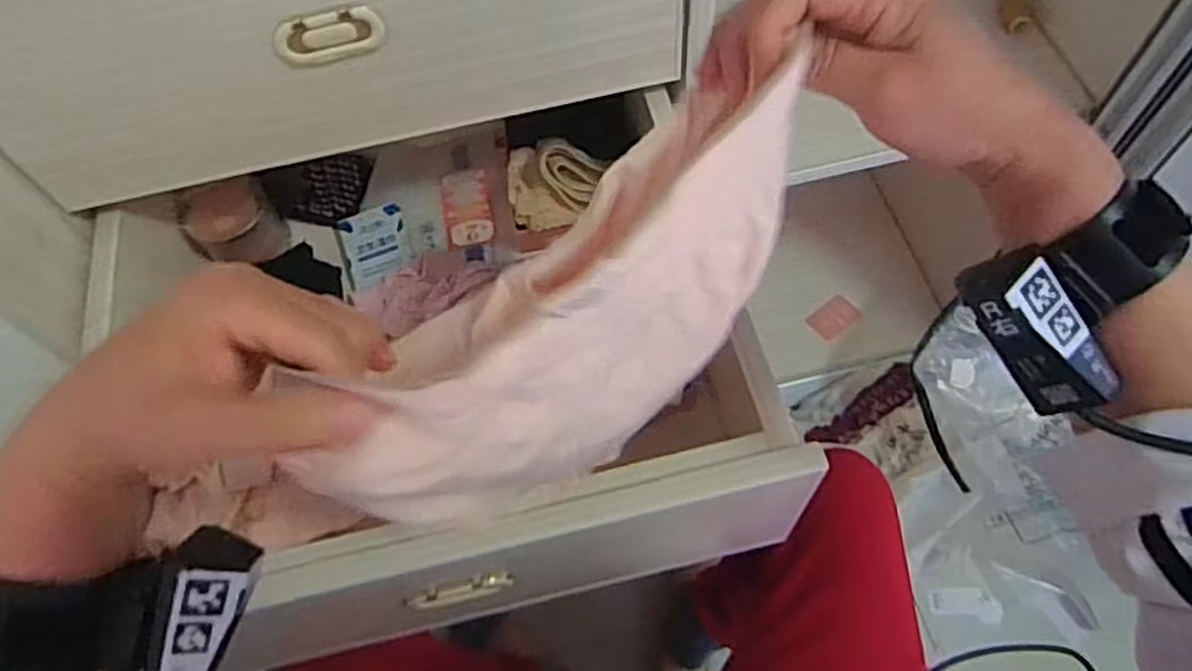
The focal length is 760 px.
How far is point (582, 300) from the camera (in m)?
0.253
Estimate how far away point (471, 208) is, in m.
0.765
